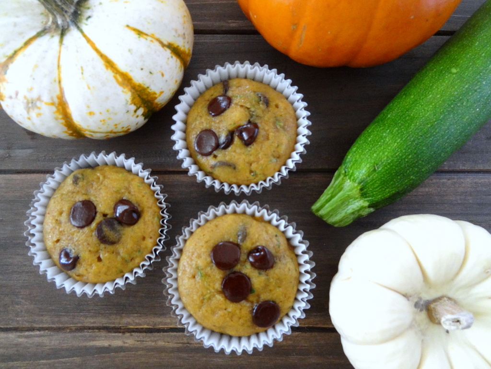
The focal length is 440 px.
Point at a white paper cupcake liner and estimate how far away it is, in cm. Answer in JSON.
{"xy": [256, 337], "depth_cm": 20.9}
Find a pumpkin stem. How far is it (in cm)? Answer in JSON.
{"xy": [449, 314], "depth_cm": 18.0}
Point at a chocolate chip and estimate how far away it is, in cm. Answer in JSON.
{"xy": [236, 286], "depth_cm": 19.6}
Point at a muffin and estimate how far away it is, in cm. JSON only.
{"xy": [239, 277], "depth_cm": 19.6}
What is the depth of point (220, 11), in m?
0.24
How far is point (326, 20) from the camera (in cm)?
19.3
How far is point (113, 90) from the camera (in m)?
0.19
